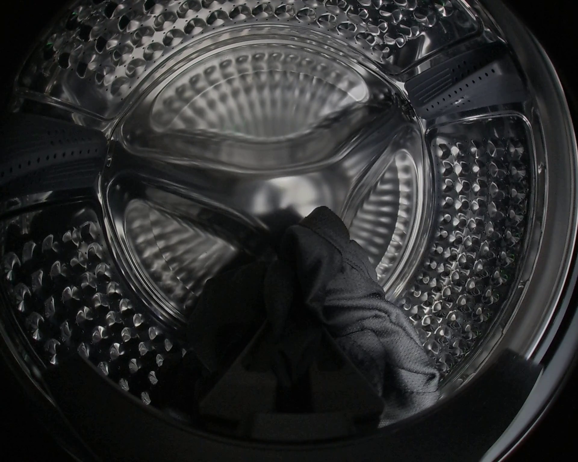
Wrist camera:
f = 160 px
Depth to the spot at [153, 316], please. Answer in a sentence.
The distance from the camera to the spot at [153, 316] is 15.2 centimetres.
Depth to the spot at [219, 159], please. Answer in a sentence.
The distance from the camera to the spot at [219, 159] is 14.4 centimetres.
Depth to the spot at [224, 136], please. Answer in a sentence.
The distance from the camera to the spot at [224, 136] is 14.5 centimetres.
